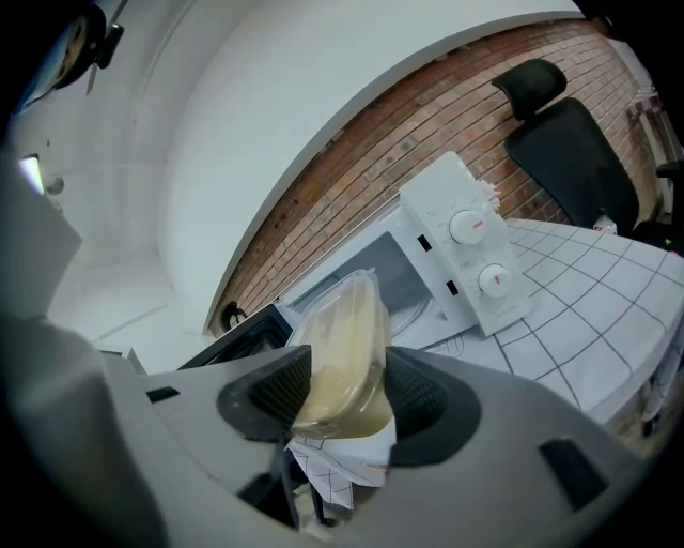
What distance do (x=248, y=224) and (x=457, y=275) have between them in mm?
894

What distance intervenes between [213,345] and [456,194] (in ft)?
1.400

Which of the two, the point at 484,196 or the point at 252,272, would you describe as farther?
the point at 252,272

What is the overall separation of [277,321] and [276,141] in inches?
27.58

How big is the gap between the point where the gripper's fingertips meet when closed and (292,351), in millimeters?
29

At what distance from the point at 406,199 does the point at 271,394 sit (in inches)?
8.43

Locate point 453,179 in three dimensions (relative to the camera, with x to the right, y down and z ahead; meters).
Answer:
(0.120, -0.102, 0.146)

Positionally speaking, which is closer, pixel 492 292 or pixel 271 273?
pixel 492 292

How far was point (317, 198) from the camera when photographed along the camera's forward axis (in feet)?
2.384

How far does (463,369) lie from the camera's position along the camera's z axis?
6.3 centimetres

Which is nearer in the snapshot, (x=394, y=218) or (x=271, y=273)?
(x=394, y=218)

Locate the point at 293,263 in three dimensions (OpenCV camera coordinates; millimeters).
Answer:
(-301, -44, 914)

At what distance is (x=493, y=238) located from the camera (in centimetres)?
14.7

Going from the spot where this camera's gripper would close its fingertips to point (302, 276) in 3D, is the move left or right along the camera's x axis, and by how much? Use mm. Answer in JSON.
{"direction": "left", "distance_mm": 75}

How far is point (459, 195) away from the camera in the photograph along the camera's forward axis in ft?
0.489

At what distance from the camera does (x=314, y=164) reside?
674 millimetres

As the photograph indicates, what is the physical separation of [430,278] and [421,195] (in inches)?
4.72

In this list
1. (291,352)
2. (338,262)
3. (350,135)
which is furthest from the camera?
(350,135)

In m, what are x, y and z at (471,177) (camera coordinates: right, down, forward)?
(0.140, -0.104, 0.136)

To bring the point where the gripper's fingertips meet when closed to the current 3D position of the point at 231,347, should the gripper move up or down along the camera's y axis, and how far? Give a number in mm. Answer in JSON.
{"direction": "down", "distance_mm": 88}

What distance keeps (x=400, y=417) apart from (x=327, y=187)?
2.578 ft

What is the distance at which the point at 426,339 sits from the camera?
0.258 meters

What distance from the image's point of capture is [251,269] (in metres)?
1.094

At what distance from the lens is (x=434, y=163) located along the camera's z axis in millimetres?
149

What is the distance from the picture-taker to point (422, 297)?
1.146 ft

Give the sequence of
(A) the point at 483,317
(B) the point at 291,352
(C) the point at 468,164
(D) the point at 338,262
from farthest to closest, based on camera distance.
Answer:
1. (C) the point at 468,164
2. (D) the point at 338,262
3. (A) the point at 483,317
4. (B) the point at 291,352

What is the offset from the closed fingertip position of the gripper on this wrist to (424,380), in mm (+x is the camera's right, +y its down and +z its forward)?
(46, 1, -40)
